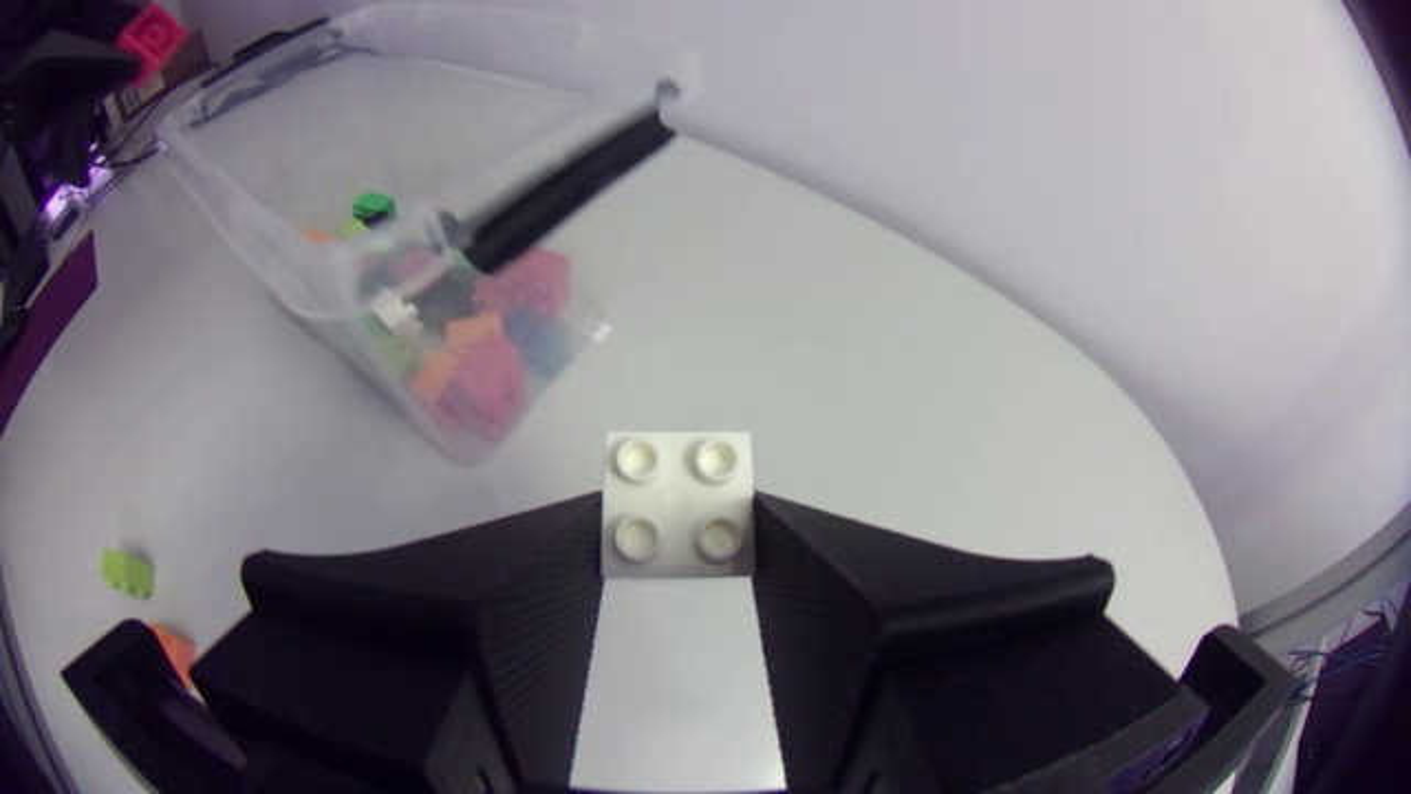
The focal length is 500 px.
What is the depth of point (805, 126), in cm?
43.1
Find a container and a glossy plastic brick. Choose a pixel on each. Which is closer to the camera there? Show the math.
Container: pixel (360, 146), depth ~ 42.3 cm
Glossy plastic brick: pixel (677, 475), depth ~ 9.6 cm
Compare the depths: 9.6 < 42.3
Closer to the camera: glossy plastic brick
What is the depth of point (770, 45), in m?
0.384
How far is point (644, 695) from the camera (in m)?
0.197
